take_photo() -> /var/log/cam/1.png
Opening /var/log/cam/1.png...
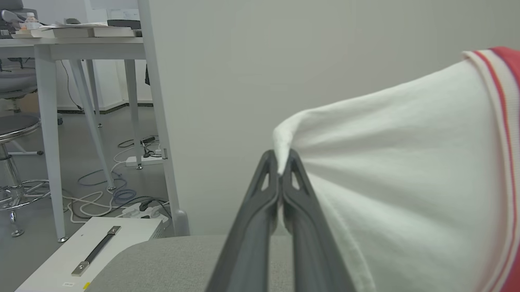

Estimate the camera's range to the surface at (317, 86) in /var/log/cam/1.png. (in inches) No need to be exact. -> 24
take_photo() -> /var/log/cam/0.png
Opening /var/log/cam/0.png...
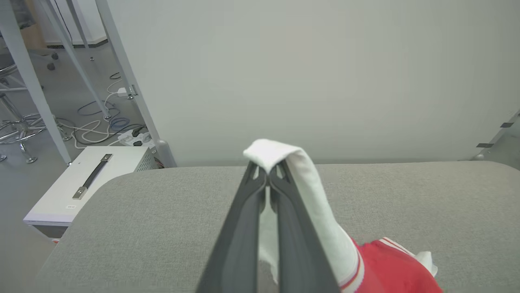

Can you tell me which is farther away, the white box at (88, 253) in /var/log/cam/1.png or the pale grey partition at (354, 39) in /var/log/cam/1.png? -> white box
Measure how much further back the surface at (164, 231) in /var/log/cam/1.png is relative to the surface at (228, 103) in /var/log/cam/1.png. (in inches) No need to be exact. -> 11
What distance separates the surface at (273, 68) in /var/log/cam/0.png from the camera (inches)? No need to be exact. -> 20
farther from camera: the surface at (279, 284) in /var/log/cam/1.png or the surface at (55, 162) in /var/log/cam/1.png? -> surface at (55, 162) in /var/log/cam/1.png
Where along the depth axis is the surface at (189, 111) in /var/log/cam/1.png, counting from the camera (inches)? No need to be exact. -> 27
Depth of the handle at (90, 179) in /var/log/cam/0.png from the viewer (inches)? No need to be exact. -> 26
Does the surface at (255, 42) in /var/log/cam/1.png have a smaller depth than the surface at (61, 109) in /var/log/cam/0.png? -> yes
